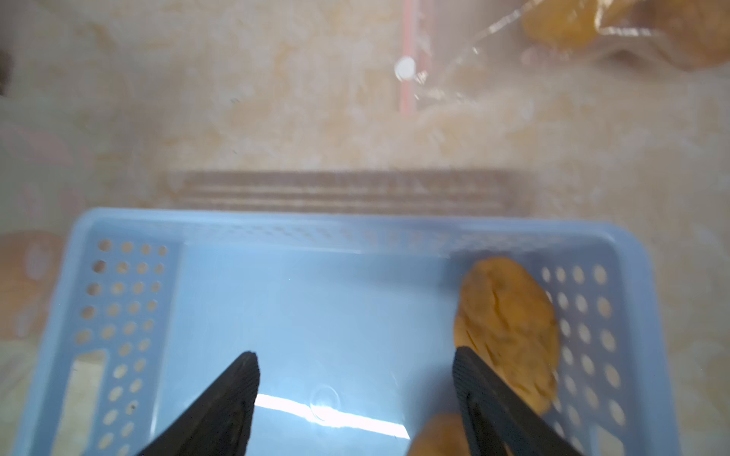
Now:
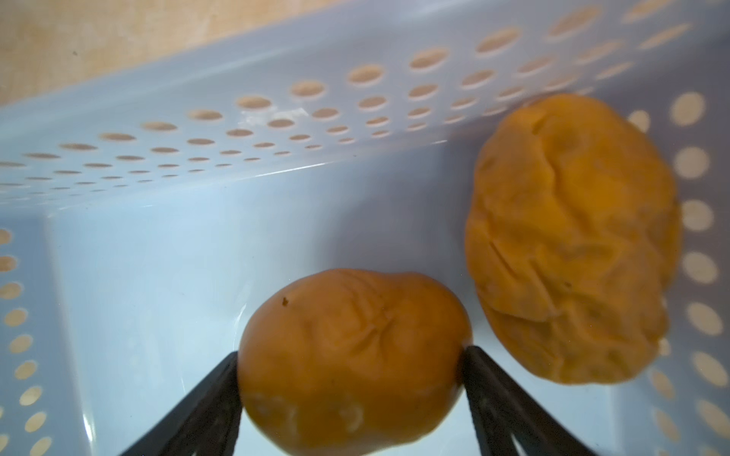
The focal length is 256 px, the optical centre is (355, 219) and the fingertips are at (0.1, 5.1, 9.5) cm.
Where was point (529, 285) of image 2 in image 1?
[483, 355]
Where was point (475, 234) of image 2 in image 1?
[458, 323]
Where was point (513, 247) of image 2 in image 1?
[477, 334]
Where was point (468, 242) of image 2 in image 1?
[454, 327]
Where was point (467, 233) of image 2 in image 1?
[453, 320]
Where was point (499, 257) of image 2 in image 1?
[470, 338]
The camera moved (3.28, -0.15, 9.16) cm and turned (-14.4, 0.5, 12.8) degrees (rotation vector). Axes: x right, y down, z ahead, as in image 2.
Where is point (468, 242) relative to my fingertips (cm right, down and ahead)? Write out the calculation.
In image 1: (454, 327)
Lens distortion: small, but non-square pixels can throw off triangulation
Depth by eye: about 9.2 cm
Right of the camera = (x - centre x) * depth / focal length = (468 - 355) * 9.2 / 256 = 4.1 cm
Down from the camera = (y - centre y) * depth / focal length = (242 - 219) * 9.2 / 256 = 0.8 cm
Offset = (right, down, depth) - fingertips = (4.1, 0.8, 9.2) - (0.1, 5.1, 9.5) = (4.0, -4.3, -0.3) cm
Between the fingers? no
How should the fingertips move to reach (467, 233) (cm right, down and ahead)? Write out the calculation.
In image 1: (453, 320)
Lens distortion: small
Corrected for the turn = (453, 320) rotated by (14.4, -0.5, -12.8) degrees = (457, 229)
Disparity in x = 457 - 467 = -10 px
Pixels from centre = 457 - 355 = 102 px
Depth = (focal length * move right - pixels from centre * move ahead) / disparity = (256 * 3.28 - 102 * 9.16) / (-10) = (839.68 - 934.32) / (-10) = -94.64 / (-10) = 9.5 cm
Right of the camera = (x - centre x) * depth / focal length = (467 - 355) * 9.5 / 256 = 4.2 cm
Down from the camera = (y - centre y) * depth / focal length = (233 - 219) * 9.5 / 256 = 0.5 cm
Offset = (right, down, depth) - fingertips = (4.2, 0.5, 9.5) - (0.1, 5.1, 9.5) = (4.1, -4.6, 0.0) cm
Between the fingers? no
